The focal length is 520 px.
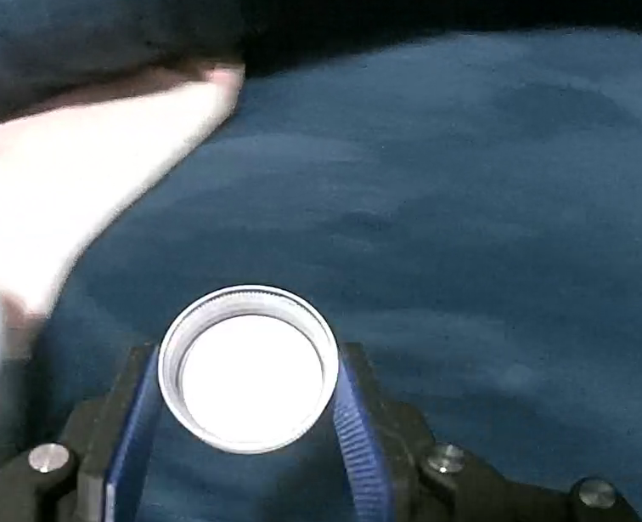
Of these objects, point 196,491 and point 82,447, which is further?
point 196,491

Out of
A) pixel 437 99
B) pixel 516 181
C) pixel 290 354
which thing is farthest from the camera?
pixel 437 99

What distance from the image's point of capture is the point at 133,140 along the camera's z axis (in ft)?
1.528

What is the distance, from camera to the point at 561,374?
0.763 ft

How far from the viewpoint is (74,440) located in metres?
0.085

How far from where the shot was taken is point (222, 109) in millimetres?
468

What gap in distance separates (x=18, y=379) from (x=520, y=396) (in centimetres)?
28.4

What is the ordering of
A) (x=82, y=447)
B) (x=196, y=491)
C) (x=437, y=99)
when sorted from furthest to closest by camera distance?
(x=437, y=99)
(x=196, y=491)
(x=82, y=447)

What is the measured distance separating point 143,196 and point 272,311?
1.006 feet

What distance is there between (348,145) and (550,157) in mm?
154

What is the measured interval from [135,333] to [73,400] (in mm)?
57

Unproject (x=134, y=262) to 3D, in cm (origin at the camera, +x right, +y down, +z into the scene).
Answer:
(-12.8, 0.1, 34.4)

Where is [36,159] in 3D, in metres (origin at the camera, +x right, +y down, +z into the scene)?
(-0.297, -0.107, 0.485)

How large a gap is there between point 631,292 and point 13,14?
62.1 centimetres

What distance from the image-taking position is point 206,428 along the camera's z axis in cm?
11.7

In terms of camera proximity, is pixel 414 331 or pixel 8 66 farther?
pixel 8 66

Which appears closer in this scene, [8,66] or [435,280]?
[435,280]

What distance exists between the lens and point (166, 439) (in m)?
0.252

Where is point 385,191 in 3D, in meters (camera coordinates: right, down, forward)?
(0.044, -0.046, 0.351)

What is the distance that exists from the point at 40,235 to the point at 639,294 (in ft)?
1.422

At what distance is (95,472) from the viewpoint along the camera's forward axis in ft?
0.246

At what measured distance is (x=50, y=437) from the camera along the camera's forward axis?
0.862 feet

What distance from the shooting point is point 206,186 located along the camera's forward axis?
0.394m
